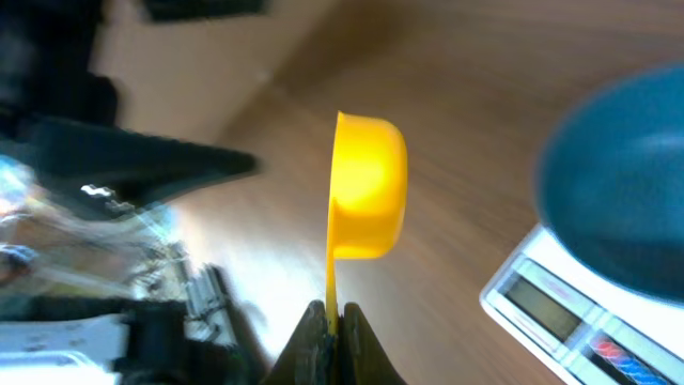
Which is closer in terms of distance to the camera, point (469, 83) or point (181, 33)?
point (469, 83)

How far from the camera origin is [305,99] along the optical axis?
714 mm

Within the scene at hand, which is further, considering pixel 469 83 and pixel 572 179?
pixel 469 83

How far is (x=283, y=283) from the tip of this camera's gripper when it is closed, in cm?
42.3

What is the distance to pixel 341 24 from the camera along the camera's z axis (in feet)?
2.562

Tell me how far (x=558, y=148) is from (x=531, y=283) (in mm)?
118

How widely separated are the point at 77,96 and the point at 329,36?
70.6 centimetres

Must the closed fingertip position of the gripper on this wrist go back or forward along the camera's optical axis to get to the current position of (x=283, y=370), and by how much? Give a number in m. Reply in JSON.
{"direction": "back", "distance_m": 0.036}

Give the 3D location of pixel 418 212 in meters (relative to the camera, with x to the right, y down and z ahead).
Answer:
(0.097, 0.025, 0.426)

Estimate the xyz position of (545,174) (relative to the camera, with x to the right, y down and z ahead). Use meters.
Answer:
(0.159, -0.013, 0.266)

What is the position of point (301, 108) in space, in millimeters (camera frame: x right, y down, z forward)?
(-75, -169, 703)

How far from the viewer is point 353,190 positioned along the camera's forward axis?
12.8cm

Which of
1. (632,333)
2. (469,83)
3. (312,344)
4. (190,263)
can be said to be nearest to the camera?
(312,344)

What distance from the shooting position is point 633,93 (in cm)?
25.4

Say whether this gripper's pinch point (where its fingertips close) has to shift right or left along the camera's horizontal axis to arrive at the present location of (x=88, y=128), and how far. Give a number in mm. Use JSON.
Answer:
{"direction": "left", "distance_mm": 90}

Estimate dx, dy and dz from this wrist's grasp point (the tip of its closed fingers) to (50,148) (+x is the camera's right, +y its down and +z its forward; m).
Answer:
(-0.099, -0.050, 0.024)

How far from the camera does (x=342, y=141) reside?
0.132 meters

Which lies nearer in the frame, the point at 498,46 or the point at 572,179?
the point at 572,179

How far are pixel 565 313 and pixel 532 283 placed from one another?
0.107 ft

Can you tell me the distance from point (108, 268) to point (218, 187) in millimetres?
2123

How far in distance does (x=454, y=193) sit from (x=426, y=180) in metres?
0.044

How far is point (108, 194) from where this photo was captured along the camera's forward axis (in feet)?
0.477

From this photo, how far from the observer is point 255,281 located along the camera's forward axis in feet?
1.750

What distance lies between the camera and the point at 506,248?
1.133 ft

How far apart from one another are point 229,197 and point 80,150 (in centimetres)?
59.3

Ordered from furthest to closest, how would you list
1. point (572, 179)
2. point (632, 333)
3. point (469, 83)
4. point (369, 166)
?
point (469, 83), point (572, 179), point (632, 333), point (369, 166)

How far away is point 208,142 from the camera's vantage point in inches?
34.50
